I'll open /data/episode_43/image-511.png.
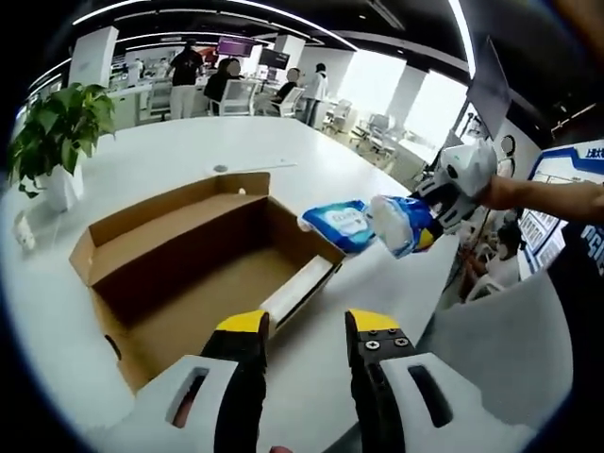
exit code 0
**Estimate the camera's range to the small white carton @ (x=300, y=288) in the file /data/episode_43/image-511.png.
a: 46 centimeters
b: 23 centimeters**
b

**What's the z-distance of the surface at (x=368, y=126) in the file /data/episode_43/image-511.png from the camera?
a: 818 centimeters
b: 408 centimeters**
b

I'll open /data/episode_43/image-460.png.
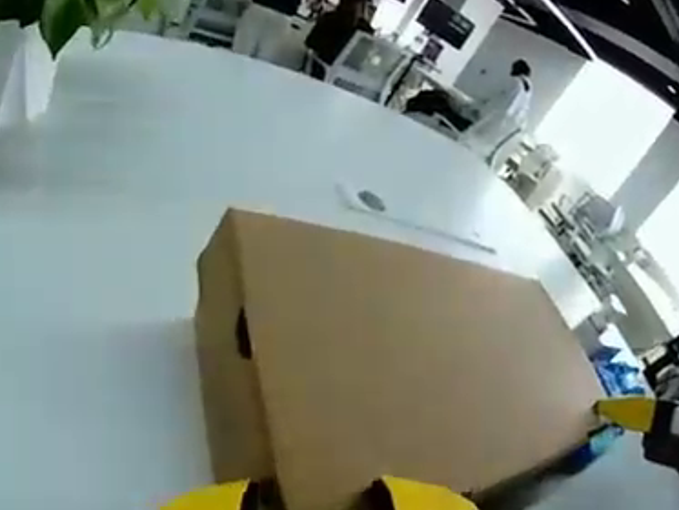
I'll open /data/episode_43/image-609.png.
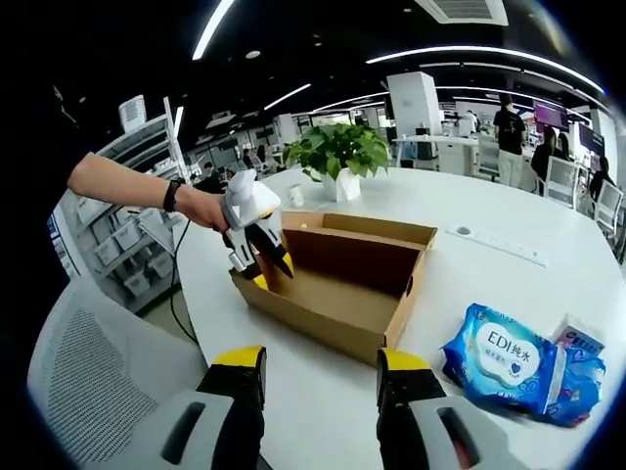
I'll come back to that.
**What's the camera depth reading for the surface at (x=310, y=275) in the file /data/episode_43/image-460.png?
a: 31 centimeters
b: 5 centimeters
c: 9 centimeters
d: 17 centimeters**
d

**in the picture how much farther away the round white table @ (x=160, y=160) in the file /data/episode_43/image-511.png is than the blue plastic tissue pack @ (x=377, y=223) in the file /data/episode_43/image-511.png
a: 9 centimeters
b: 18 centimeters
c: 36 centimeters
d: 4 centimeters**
b

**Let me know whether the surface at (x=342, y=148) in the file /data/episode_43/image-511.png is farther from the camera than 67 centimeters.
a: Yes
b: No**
a

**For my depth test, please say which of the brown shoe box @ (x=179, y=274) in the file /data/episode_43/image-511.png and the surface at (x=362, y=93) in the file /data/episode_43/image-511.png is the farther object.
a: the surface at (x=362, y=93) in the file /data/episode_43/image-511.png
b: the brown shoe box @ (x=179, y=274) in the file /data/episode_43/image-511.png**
a

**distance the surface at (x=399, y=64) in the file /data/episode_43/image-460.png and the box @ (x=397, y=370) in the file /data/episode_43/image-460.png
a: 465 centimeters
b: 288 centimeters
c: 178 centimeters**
b

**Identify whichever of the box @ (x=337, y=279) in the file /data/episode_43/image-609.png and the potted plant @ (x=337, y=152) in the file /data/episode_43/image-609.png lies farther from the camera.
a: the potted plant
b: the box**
a

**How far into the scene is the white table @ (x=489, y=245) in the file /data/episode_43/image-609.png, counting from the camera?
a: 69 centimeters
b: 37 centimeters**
b

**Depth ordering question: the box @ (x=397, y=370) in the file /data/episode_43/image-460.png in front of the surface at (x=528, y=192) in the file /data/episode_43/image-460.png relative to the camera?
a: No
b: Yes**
b

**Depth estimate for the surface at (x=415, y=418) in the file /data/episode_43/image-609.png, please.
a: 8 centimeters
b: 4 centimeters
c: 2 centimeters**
b

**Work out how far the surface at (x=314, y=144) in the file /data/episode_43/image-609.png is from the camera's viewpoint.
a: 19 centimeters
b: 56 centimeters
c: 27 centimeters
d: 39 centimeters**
b

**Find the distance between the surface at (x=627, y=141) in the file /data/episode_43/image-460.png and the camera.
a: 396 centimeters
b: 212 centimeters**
a

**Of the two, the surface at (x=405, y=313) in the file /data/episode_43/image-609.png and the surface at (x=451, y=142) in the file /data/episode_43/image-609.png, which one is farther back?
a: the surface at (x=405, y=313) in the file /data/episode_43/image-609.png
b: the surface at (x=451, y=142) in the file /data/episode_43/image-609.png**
b

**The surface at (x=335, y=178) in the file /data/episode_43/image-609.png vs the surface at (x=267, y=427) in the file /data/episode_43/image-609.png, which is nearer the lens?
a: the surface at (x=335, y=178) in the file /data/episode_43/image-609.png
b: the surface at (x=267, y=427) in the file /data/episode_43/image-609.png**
b

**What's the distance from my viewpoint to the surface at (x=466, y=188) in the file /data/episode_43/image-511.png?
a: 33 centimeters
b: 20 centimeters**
b

